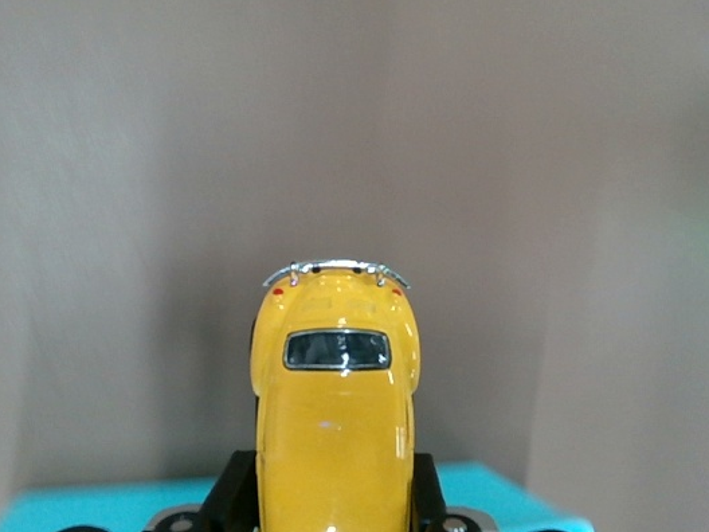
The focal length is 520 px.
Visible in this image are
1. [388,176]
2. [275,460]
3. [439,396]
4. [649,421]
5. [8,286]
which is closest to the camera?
[275,460]

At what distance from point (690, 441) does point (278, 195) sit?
0.417 meters

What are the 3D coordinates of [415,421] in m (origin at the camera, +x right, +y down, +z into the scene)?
(0.042, 0.106, 0.352)

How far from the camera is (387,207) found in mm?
335

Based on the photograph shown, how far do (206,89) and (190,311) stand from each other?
0.409ft

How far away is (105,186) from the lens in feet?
0.919

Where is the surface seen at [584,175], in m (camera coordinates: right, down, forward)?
(0.172, -0.068, 0.387)

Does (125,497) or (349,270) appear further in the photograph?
(125,497)

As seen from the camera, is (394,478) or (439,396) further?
(439,396)

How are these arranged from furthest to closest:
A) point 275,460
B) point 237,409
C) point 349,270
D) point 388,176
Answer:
1. point 388,176
2. point 237,409
3. point 349,270
4. point 275,460

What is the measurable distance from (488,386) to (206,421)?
0.640 ft

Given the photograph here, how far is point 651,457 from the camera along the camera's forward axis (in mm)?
430

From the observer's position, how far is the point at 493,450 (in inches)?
14.78

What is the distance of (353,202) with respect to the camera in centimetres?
32.7

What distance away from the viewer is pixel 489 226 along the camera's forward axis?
0.362 m

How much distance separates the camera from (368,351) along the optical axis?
13.3 cm

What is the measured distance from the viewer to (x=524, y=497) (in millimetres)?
322

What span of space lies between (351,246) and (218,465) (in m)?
0.155

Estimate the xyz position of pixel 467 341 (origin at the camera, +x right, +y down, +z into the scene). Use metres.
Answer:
(0.080, 0.053, 0.362)

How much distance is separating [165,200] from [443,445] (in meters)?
0.243

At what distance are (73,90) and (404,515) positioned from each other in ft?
0.861

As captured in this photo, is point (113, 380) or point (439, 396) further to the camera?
point (439, 396)

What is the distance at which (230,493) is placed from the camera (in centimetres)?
13.3
